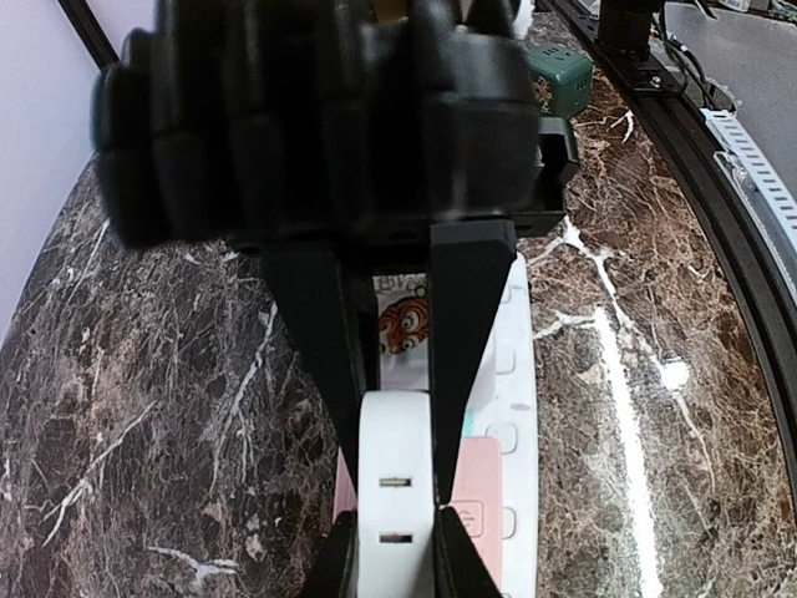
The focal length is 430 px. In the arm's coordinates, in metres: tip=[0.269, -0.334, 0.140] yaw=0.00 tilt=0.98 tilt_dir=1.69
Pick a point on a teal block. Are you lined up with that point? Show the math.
Teal block: pixel (561, 69)
Spot straight below the gripper: (398, 527)
Gap right in the picture ≈ 0.132 m
Gap up in the picture ≈ 0.321 m
Picture right, in the arm's axes = (cos(yaw), sin(yaw)) = (cos(0.00), sin(0.00)) = (1.000, 0.000)
Picture up, in the arm's axes = (-sin(yaw), cos(yaw)) = (0.000, 1.000)
Move = gap right * picture right + gap up * picture up = 0.132 * (1.000, 0.000) + 0.321 * (0.000, 1.000) = (0.132, 0.321) m
New position = tip + move = (0.269, -0.334) + (0.132, 0.321) = (0.401, -0.013) m
Length of the move = sqrt(0.132^2 + 0.321^2) = 0.347 m
Lined up (within 0.02 m)? 0.347 >= 0.02, so no
